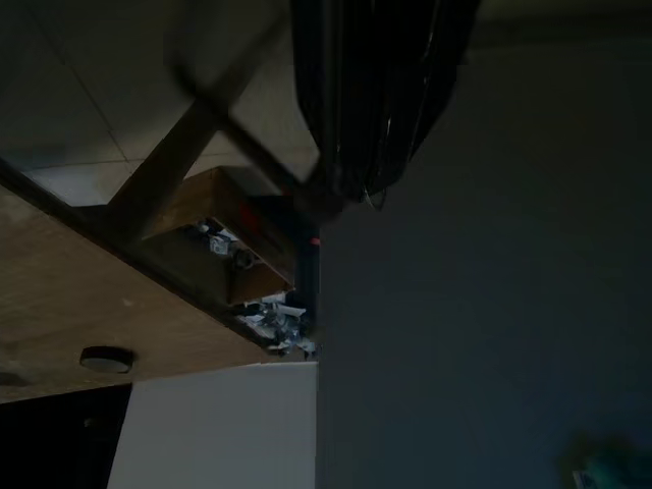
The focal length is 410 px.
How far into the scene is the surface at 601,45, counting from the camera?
85.1 cm
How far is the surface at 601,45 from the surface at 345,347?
84.5 cm
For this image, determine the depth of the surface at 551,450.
43.0 cm
